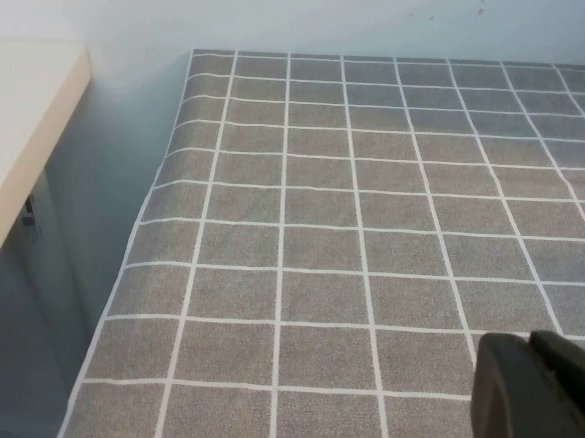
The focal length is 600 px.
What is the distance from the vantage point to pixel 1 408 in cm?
85.8

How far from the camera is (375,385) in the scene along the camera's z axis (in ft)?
0.95

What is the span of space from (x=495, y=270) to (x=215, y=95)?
275 mm

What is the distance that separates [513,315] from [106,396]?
0.21 metres

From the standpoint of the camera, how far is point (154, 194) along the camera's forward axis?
0.40 m

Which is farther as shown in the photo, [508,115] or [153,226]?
[508,115]

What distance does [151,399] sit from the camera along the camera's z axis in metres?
0.28

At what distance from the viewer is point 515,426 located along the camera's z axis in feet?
0.26

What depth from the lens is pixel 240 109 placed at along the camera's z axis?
0.49m

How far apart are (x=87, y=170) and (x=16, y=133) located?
22.0cm

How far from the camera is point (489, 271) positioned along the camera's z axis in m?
0.36

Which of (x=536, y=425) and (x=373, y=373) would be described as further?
(x=373, y=373)

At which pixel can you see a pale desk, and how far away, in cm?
(10, 137), 44.9 cm

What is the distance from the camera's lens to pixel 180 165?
42.5 cm

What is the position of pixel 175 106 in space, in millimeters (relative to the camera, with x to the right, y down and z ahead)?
(-120, -116, 623)

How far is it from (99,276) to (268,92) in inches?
15.28

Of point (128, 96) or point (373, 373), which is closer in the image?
point (373, 373)

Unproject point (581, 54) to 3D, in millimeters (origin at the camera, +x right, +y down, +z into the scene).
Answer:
(278, -159, 590)
